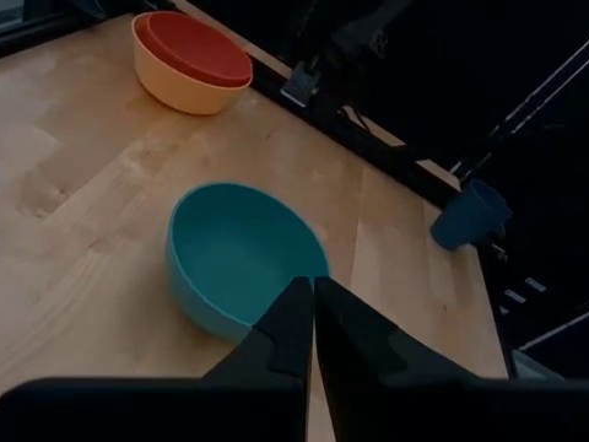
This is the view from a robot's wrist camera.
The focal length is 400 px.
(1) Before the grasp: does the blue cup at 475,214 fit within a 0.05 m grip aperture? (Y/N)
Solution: N.
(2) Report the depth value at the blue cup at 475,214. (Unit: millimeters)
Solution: 602
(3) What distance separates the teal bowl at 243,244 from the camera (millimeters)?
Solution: 392
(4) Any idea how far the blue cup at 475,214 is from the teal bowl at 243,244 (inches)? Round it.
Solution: 16
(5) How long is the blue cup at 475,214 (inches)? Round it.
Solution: 5
